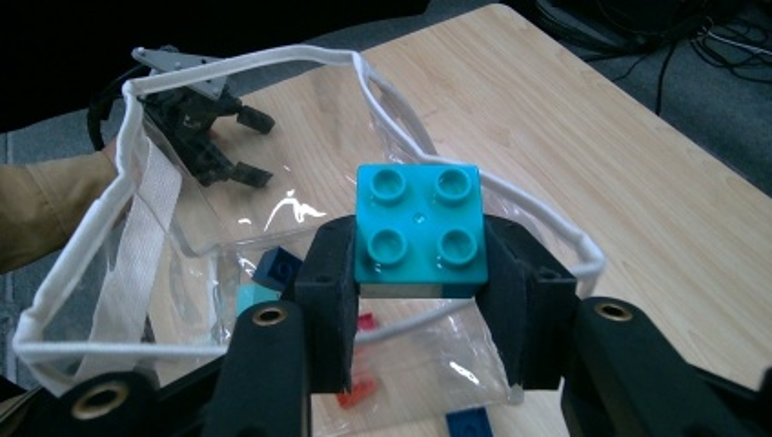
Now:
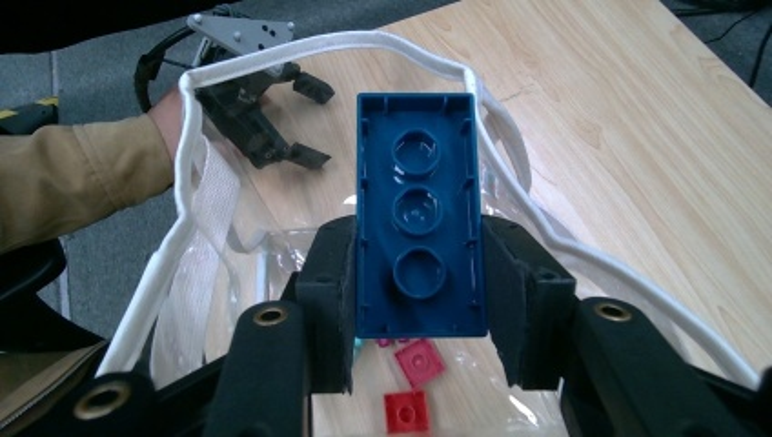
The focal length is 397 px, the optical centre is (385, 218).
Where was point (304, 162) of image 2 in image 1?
[248, 180]
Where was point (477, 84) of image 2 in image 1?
[363, 62]
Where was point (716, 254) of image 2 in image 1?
[615, 219]
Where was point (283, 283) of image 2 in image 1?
[233, 289]
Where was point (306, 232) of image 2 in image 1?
[254, 242]
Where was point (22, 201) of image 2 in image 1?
out of view
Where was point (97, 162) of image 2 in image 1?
[50, 193]
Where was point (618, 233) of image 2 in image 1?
hidden
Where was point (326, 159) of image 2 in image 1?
[269, 176]
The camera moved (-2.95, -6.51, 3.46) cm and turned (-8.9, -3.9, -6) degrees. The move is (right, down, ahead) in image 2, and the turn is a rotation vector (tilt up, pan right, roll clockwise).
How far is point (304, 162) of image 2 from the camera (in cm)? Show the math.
Same point in image 1: (248, 180)
Lens distortion: small
With the camera's turn undone = (248, 180) rotated by (8.9, 3.9, 6) degrees = (282, 105)
Disparity in y = 105 - 162 = -57 px
Pixels from centre = 105 - 218 = -113 px
Depth = (focal length * move down - pixels from centre * move ahead) / disparity = (397 * (-6.51) - (-113) * 3.46) / (-57) = (-2584.47 - (-390.98)) / (-57) = -2193.49 / (-57) = 38.5 cm
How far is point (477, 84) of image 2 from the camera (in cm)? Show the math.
Same point in image 1: (363, 62)
Lens distortion: small
With the camera's turn undone = (363, 62) rotated by (8.9, 3.9, 6) degrees = (411, -15)
Disparity in y = -15 - 84 = -99 px
Pixels from centre = -15 - 218 = -233 px
Depth = (focal length * move down - pixels from centre * move ahead) / disparity = (397 * (-6.51) - (-233) * 3.46) / (-99) = (-2584.47 - (-806.18)) / (-99) = -1778.29 / (-99) = 18.0 cm
